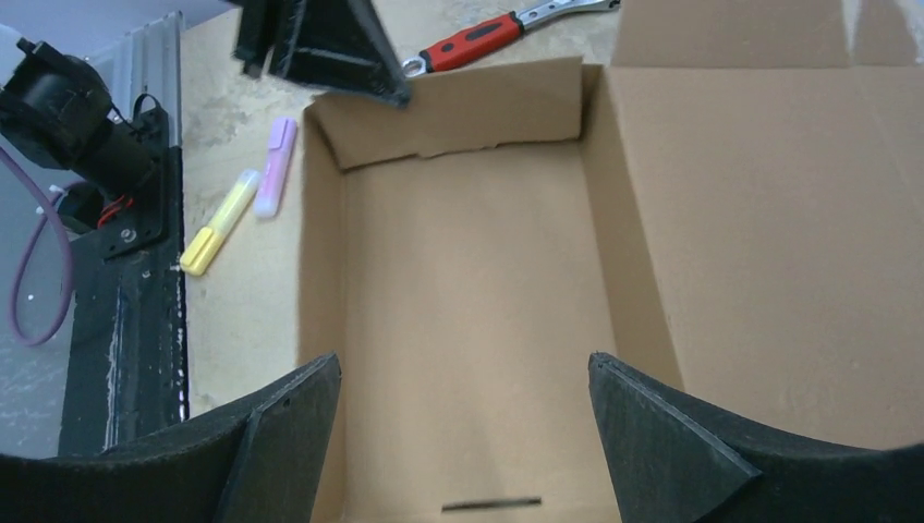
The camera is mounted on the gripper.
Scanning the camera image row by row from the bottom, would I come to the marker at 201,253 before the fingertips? No.
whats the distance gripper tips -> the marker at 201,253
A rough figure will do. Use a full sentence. Distance from the claw tips to the marker at 201,253 is estimated at 39 cm.
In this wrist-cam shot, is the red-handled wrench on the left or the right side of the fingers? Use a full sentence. Relative to the end effector, the red-handled wrench falls on the right.
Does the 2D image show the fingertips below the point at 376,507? No.
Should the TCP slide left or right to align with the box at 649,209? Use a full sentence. With respect to the fingers, the box is located on the right.
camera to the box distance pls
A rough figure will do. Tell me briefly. The scene depth at the box is 27 cm.
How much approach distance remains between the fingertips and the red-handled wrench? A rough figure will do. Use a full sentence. The along-axis distance from the fingertips to the red-handled wrench works out to 42 cm.
